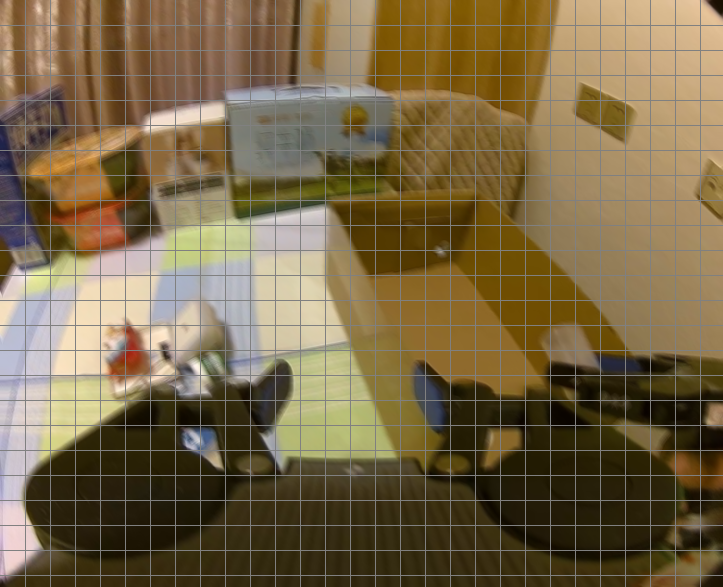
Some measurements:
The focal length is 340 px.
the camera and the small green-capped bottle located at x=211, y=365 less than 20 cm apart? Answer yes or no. No.
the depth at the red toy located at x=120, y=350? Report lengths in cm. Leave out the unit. 29.0
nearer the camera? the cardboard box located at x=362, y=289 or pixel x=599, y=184 cardboard box located at x=362, y=289
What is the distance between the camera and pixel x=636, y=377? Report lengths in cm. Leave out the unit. 14.8
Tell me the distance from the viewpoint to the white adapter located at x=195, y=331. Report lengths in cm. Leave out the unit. 31.7
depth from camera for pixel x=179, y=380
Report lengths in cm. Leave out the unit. 32.5
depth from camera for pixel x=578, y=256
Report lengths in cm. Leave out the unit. 73.5
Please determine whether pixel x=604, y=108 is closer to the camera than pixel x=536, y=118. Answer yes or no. Yes.
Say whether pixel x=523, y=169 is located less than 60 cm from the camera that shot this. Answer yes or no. No.
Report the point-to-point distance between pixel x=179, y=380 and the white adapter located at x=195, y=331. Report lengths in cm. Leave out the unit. 6.6
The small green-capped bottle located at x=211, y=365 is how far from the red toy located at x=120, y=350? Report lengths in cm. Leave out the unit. 10.6
